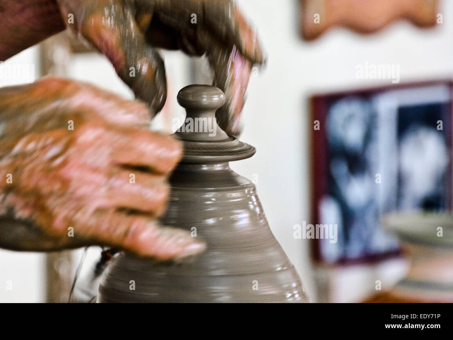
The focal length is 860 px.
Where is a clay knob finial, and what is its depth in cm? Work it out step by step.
Location: (201, 113)
Edges: (199, 84), (202, 140)
Size in pixels = √((202 - 199)² + (140 - 84)²) = 56 px
True size ≈ 3.8 cm
Distance = focal length × true size / size in pixels = 860 × 3.8 / 56 = 58.4 cm
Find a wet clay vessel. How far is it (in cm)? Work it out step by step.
Location: (209, 221)
Edges: (208, 301), (214, 87)
Size in pixels = √((214 - 208)² + (301 - 87)²) = 214 px
True size ≈ 13.9 cm
Distance = focal length × true size / size in pixels = 860 × 13.9 / 214 = 55.9 cm
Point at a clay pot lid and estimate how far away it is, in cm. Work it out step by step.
Location: (206, 128)
Edges: (187, 85), (221, 161)
Size in pixels = √((221 - 187)² + (161 - 85)²) = 83 px
True size ≈ 5.5 cm
Distance = focal length × true size / size in pixels = 860 × 5.5 / 83 = 57.0 cm
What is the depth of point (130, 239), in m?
0.479
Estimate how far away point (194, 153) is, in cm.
56.9
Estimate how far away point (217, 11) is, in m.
0.564
